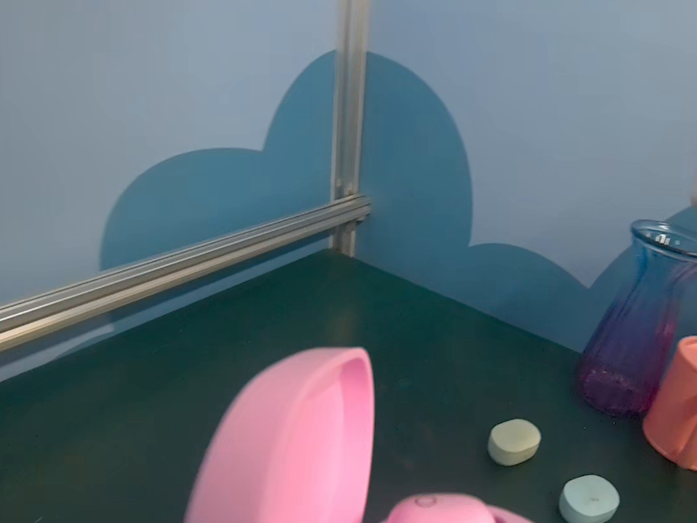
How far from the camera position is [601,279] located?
1.968 ft

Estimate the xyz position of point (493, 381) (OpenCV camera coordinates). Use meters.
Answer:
(0.194, 0.151, 0.538)

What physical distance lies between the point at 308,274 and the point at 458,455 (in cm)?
41.0

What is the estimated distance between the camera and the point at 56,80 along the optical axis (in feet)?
1.647

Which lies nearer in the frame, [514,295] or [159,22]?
[159,22]

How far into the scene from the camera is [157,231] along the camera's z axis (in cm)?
61.0

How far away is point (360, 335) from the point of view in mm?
615

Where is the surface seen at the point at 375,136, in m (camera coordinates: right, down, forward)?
(0.055, -0.195, 0.781)

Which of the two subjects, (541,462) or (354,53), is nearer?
(541,462)

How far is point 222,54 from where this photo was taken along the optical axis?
61.1cm

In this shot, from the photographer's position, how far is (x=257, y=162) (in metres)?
0.692

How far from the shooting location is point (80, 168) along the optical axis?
53.3 centimetres

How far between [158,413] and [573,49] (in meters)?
0.640

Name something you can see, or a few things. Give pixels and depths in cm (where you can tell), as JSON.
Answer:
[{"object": "closed pale green case", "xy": [514, 441], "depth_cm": 41.8}, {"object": "blue-purple glass vase", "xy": [639, 329]}]

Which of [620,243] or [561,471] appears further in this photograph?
[620,243]

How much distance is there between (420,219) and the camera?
2.530 ft

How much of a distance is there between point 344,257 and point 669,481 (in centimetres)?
60.6

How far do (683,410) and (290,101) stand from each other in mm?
655
